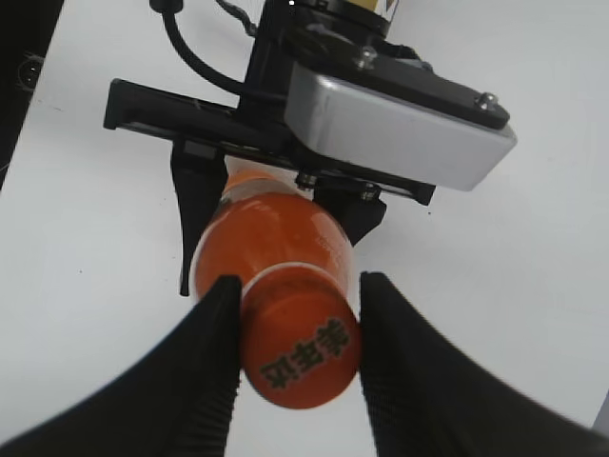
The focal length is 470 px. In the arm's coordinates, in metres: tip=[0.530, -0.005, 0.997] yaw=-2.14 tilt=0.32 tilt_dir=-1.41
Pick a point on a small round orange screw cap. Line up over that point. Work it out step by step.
Small round orange screw cap: at (302, 355)
Spot straight below the gripper: (302, 309)
Offset right in the picture ~ -0.005 m
Offset up in the picture ~ -0.002 m
Picture right, in the arm's axes = (cos(yaw), sin(yaw)) = (cos(-2.14), sin(-2.14)) = (-0.539, -0.842)
Picture up, in the arm's axes = (-sin(yaw), cos(yaw)) = (0.842, -0.539)
Move = offset right * picture right + offset up * picture up = -0.005 * (-0.539, -0.842) + (-0.002) * (0.842, -0.539) = (0.001, 0.005) m
Target = tip + move = (0.530, -0.005) + (0.001, 0.005) = (0.531, 0.000) m
Length of the move = sqrt(0.001**2 + 0.005**2) = 0.005 m
Lined up before the move (within 0.02 m)? 0.005 < 0.02, so yes
